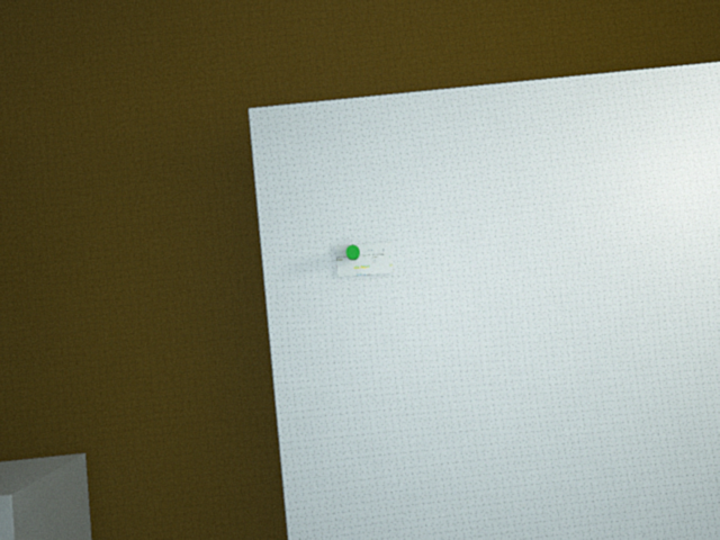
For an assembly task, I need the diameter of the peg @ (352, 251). 1.1 inches.
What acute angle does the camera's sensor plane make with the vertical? 87 deg.
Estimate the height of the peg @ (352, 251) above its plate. 2.0 inches.
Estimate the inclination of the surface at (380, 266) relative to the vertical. 89 deg.
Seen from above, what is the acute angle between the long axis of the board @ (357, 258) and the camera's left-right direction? 4 deg.
